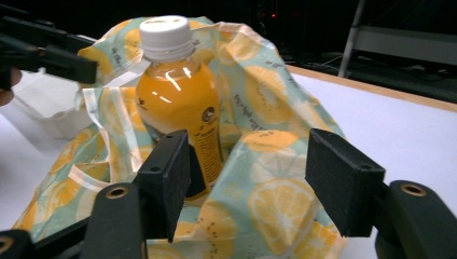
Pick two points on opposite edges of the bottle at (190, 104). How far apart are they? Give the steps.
Real size ≈ 5.2 cm
Opposite edges: (145, 125), (217, 92)
Apparent size = √((217 − 145)² + (125 − 92)²) = 79 px
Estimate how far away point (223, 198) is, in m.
0.136
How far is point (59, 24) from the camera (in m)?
1.002
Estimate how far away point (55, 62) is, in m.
0.200
